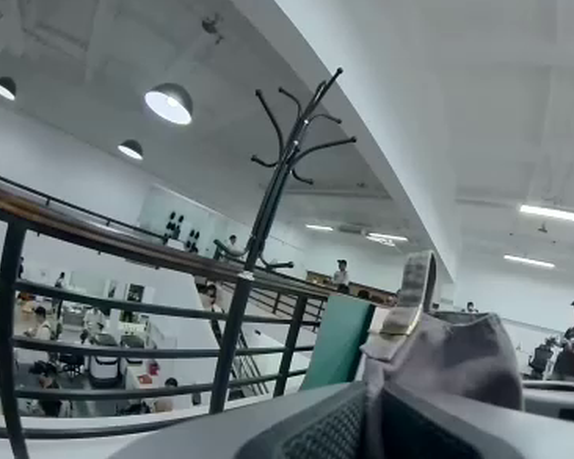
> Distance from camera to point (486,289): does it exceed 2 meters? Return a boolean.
True
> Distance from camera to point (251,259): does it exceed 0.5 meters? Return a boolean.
True
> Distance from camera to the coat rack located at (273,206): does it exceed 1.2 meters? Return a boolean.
False
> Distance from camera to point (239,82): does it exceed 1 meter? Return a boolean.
True
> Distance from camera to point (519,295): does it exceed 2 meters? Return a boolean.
True
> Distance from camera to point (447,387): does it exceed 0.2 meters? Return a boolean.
False
